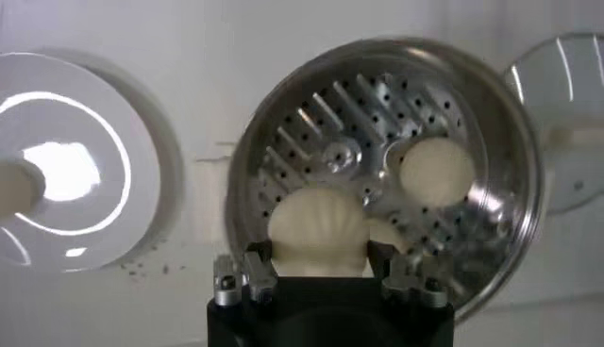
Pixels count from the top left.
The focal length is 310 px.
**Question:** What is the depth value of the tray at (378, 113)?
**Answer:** roughly 33.4 centimeters

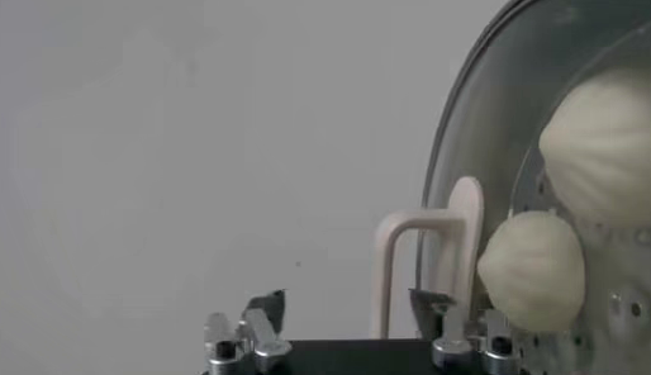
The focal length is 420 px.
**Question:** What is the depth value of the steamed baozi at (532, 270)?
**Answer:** roughly 24.2 centimeters

